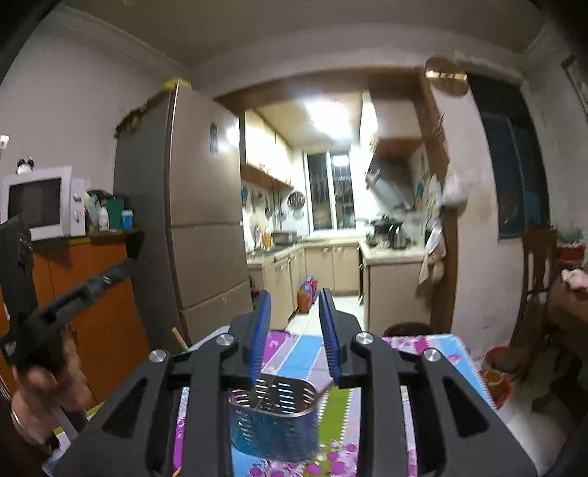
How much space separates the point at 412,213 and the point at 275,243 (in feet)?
5.93

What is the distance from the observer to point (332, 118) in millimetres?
2442

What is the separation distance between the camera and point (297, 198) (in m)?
3.55

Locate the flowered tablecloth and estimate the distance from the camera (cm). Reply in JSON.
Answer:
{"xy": [294, 351], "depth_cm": 57.1}

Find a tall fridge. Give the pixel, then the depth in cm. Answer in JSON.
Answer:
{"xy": [206, 220], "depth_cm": 102.0}

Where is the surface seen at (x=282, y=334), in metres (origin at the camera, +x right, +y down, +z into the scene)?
(-0.042, 0.292, 0.677)

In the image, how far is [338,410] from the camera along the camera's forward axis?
33.4cm

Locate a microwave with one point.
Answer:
(36, 202)

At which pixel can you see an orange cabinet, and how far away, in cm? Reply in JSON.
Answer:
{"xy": [113, 324], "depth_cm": 68.4}

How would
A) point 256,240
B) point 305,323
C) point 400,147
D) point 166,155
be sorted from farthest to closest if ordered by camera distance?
1. point 256,240
2. point 305,323
3. point 400,147
4. point 166,155

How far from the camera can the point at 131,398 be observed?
4.2 cm

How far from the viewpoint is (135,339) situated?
2.577 ft

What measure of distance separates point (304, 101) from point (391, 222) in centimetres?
151.9

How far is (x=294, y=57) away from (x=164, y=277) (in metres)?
1.69

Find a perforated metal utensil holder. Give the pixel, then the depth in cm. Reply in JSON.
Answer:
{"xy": [273, 414], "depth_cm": 21.1}

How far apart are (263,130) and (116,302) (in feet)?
7.49

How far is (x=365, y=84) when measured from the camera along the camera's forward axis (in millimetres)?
1312

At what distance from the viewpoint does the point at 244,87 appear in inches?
54.19

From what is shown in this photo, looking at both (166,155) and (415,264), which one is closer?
(166,155)

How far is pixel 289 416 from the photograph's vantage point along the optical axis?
205 mm

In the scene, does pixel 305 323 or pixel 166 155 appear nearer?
pixel 166 155

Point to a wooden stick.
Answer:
(177, 336)

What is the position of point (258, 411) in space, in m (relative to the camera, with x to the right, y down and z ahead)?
(-0.045, 0.205, 0.215)
